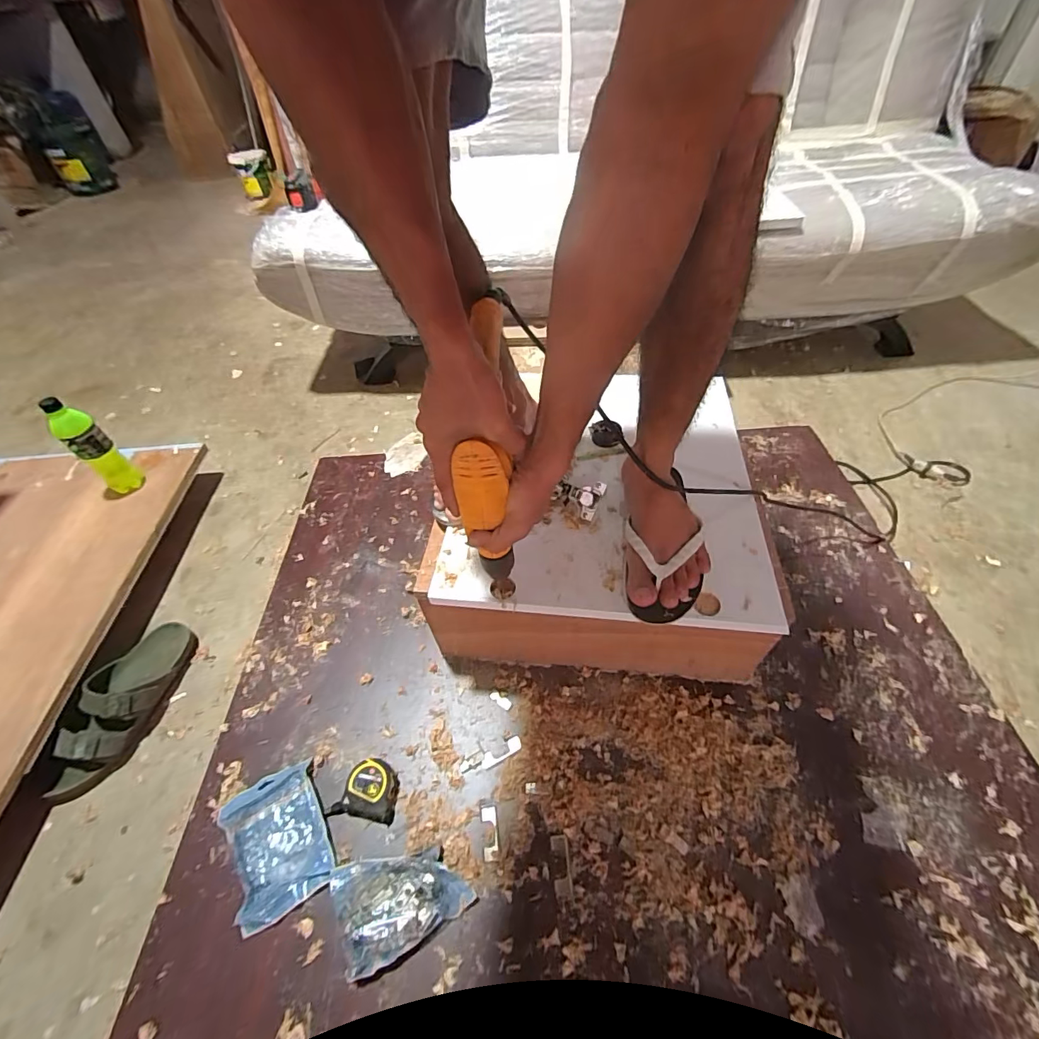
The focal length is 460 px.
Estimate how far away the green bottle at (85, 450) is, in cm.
92.6
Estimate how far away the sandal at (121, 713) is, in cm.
76.4
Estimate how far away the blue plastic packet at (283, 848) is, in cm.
63.6
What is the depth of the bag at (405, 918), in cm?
58.7
